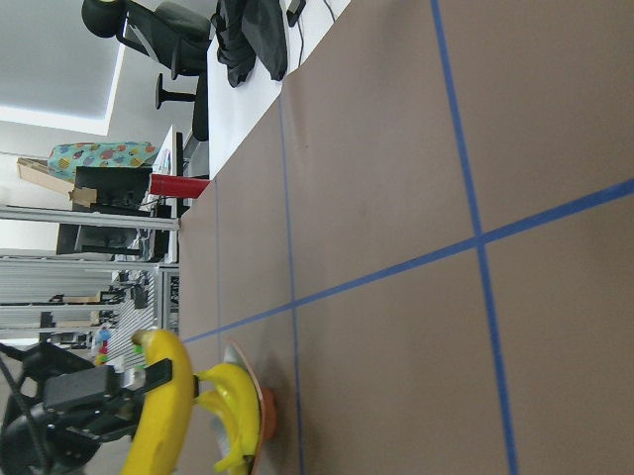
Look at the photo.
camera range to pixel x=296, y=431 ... 67.4 centimeters
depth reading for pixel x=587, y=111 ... 35.1 centimeters
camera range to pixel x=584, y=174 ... 34.7 centimeters
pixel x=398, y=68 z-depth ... 54.5 centimeters
